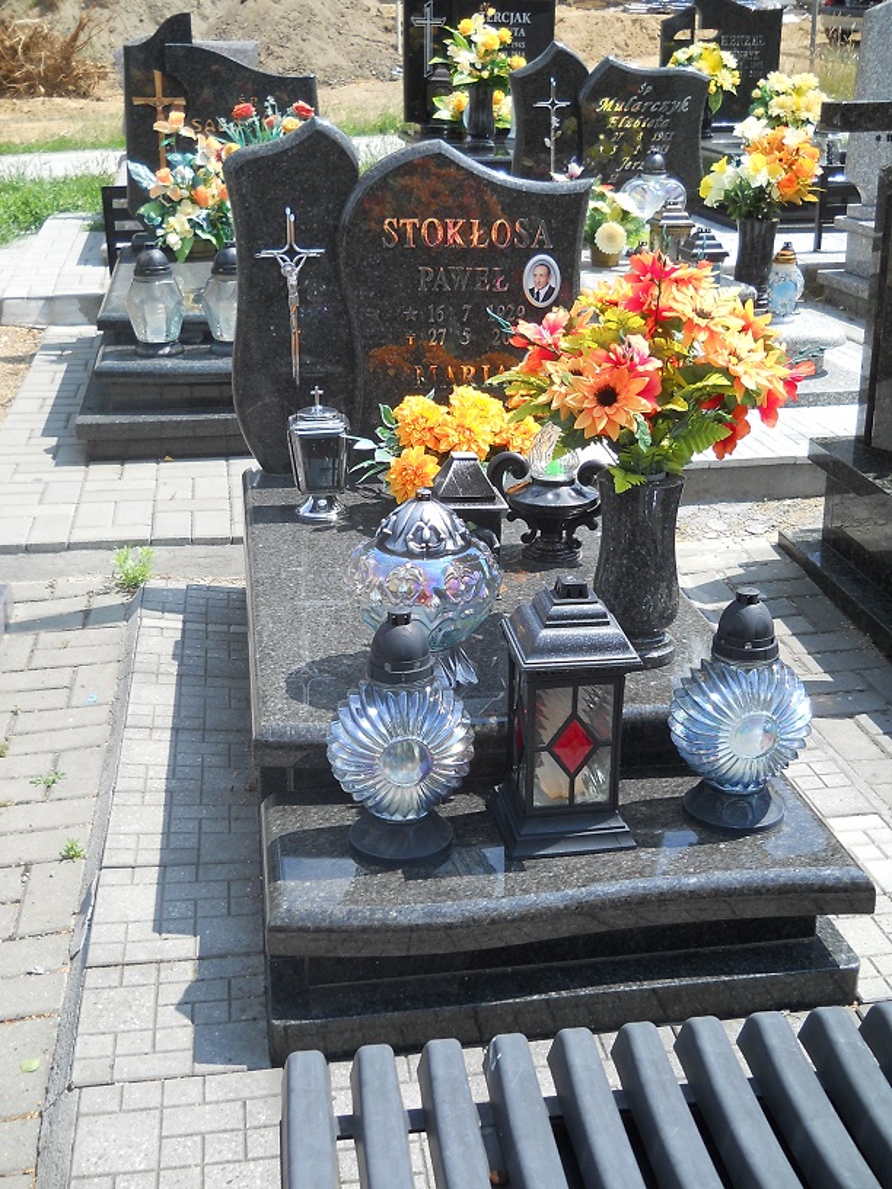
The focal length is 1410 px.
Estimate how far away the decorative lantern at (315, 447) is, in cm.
312.7
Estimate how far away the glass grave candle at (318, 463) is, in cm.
312.7
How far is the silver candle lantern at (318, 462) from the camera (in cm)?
312.7
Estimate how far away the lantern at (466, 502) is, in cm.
278.3
